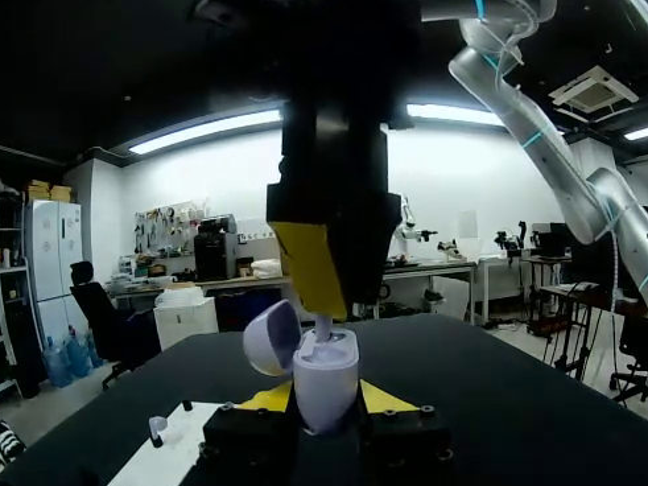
How do the spot at pixel (221, 287) and the spot at pixel (417, 148) compare, which is closer to the camera? Reply in plain English.
Answer:
The spot at pixel (221, 287).
Tell me if the spot at pixel (445, 283) is nearer to the camera than 5.6 m. Yes or no?
Answer:
yes
What depth does the camera see the spot at pixel (379, 333) at? Reply in plain English.
Answer:
I'd say 0.6 m.
The spot at pixel (132, 167) is how far from the camera? Reply in plain English.
Answer:
The camera is 3.3 m from the spot at pixel (132, 167).
